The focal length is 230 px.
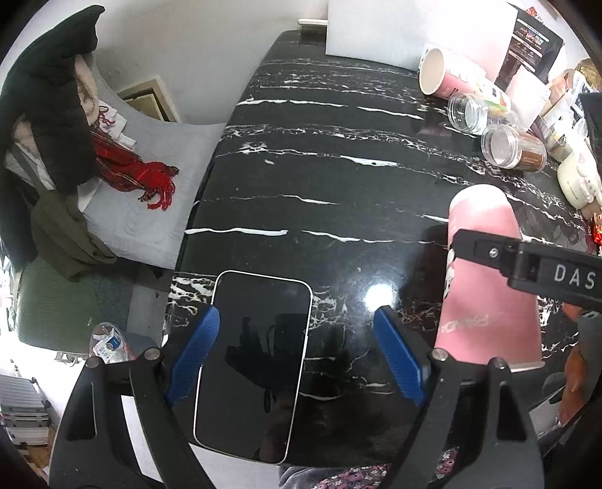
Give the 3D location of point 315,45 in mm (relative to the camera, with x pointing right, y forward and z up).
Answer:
(39, 355, 410)

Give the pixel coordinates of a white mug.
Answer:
[579, 184]

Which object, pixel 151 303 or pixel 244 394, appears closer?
pixel 244 394

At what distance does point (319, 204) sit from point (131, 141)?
715 mm

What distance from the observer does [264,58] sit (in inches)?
13.14

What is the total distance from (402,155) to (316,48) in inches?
13.05

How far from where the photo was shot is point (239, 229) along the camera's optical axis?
19.1cm

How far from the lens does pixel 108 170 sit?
48.0cm

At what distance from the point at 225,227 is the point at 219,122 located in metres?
0.74

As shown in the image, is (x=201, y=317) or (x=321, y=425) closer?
(x=201, y=317)

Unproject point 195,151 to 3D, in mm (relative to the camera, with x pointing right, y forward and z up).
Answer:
(-312, 626, 275)

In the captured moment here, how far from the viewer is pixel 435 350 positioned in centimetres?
7.2

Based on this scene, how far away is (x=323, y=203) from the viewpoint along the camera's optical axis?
199 mm

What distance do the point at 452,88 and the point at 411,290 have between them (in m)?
0.30

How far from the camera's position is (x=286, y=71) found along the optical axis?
301mm

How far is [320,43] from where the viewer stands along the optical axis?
1.188 feet

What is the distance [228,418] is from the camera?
129 millimetres

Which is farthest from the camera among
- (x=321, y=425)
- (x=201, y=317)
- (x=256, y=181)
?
(x=256, y=181)

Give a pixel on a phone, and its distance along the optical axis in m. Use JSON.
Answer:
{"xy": [256, 365], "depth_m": 0.146}
